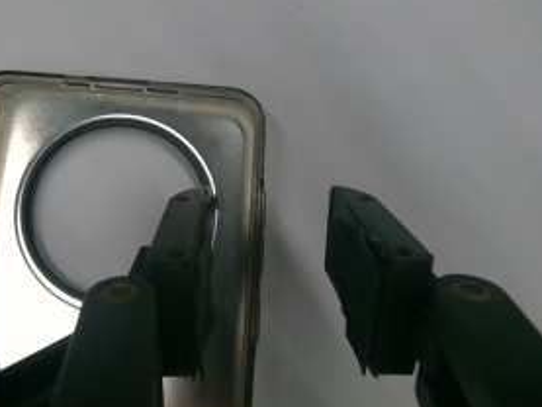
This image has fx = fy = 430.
Input: Which of the spot at (x=501, y=317) and the spot at (x=106, y=126) is at the greater distance from the camera?
(1) the spot at (x=106, y=126)
(2) the spot at (x=501, y=317)
Output: 1
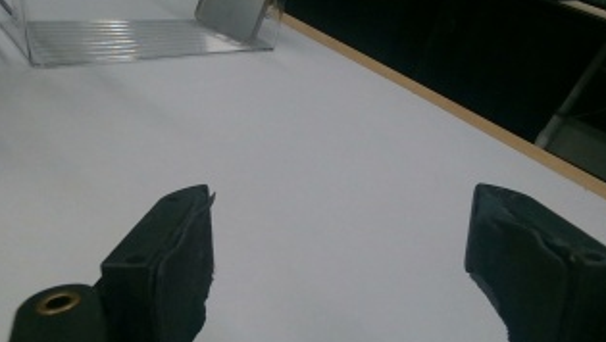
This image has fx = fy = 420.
Input: Which of the spot at (x=570, y=68) and the spot at (x=281, y=62) is at the greater distance from the camera?
(1) the spot at (x=570, y=68)
(2) the spot at (x=281, y=62)
Output: 1
